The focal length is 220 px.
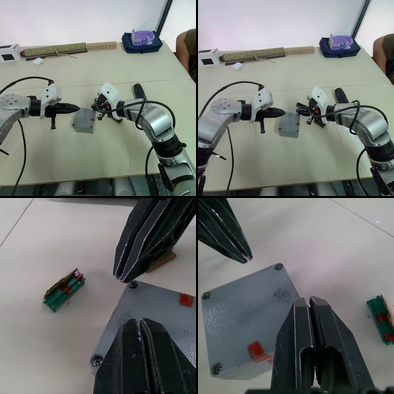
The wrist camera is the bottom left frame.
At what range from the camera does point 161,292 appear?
13.9 cm

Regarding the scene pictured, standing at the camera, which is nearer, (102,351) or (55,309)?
(102,351)

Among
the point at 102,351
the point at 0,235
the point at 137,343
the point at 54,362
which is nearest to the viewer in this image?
the point at 137,343

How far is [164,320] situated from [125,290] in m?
0.03

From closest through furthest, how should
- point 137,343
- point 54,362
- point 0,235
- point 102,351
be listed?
point 137,343, point 102,351, point 54,362, point 0,235

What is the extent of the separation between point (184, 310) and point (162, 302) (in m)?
0.02

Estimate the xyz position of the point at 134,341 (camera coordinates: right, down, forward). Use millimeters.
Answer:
(12, 15, 71)

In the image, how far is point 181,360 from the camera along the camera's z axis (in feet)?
0.21

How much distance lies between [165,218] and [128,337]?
7.6 cm

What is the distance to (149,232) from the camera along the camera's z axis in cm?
11.9

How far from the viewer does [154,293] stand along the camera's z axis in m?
0.14

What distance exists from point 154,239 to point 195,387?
3.42 inches

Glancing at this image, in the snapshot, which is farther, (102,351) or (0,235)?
(0,235)

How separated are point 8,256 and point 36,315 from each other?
9.8 centimetres

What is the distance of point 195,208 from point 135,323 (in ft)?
0.27

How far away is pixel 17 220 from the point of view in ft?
1.04

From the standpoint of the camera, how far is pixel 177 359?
0.06m

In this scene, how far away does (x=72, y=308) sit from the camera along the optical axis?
22.1 cm

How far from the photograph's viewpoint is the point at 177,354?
0.217ft

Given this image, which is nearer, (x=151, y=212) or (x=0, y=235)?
(x=151, y=212)

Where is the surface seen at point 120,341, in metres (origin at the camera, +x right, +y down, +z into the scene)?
(0.008, 0.016, 0.074)

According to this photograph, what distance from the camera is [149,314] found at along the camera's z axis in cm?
13.3

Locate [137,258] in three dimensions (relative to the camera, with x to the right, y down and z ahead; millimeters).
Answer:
(23, -22, 127)
